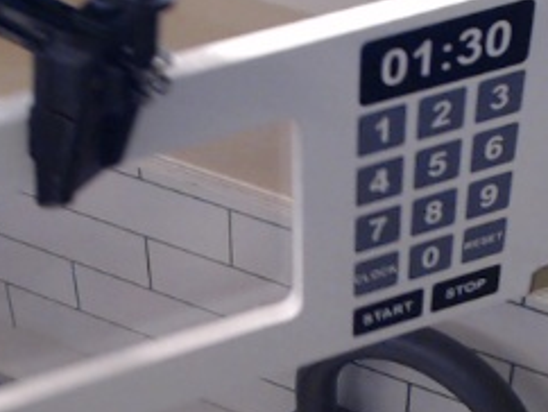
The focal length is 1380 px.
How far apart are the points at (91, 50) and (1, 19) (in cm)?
3.1
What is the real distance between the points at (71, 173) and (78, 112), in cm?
2.2
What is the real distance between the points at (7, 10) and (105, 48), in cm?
3.0
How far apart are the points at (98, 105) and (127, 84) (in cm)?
0.9
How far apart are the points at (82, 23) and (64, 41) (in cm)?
0.6
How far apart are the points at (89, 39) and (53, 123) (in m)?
0.023
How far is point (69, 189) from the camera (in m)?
0.337
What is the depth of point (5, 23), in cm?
32.3
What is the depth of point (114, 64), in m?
0.312
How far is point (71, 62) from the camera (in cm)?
30.6
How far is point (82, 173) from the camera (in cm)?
33.4
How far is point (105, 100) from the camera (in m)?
0.319
